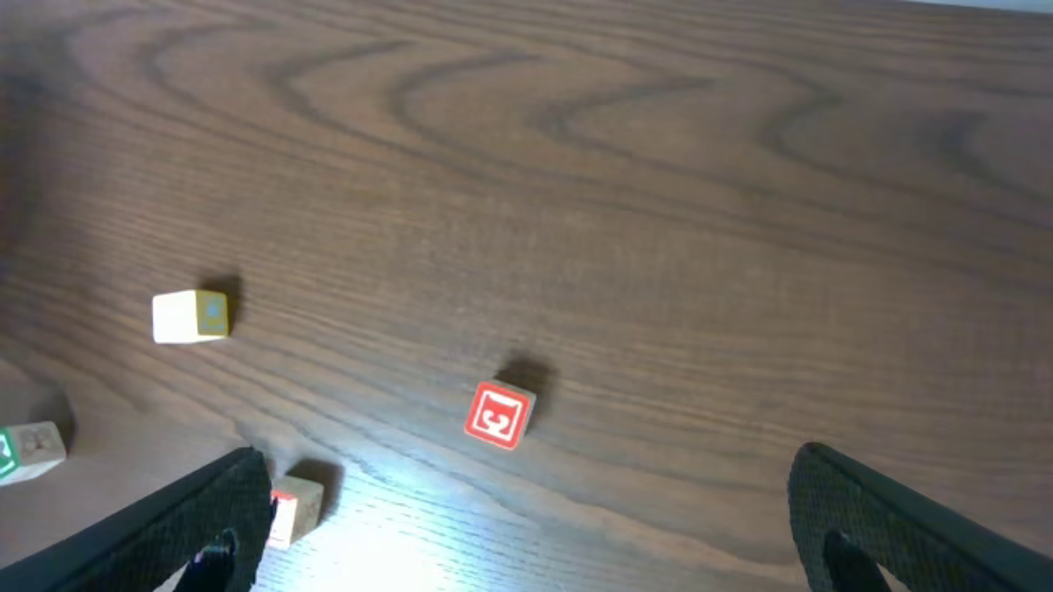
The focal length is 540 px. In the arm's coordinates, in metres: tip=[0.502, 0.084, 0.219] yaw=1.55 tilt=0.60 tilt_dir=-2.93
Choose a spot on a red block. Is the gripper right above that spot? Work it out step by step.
Red block: pixel (502, 403)
Spot straight below the gripper: (581, 409)
Offset right in the picture ≈ -0.041 m
Offset up in the picture ≈ 0.004 m
Picture right, in the arm's axes = (cos(yaw), sin(yaw)) = (cos(1.55), sin(1.55)) = (0.021, 1.000)
Picture up, in the arm's axes = (-sin(yaw), cos(yaw)) = (-1.000, 0.021)
Move = offset right × picture right + offset up × picture up = -0.041 × (0.021, 1.000) + 0.004 × (-1.000, 0.021) = (-0.005, -0.041) m
New position = tip + move = (0.502, 0.084) + (-0.005, -0.041) = (0.497, 0.043) m
Length of the move = √((-0.005)² + (-0.041)²) = 0.041 m
Lined up (within 0.02 m)? 0.041 ≥ 0.02, so no
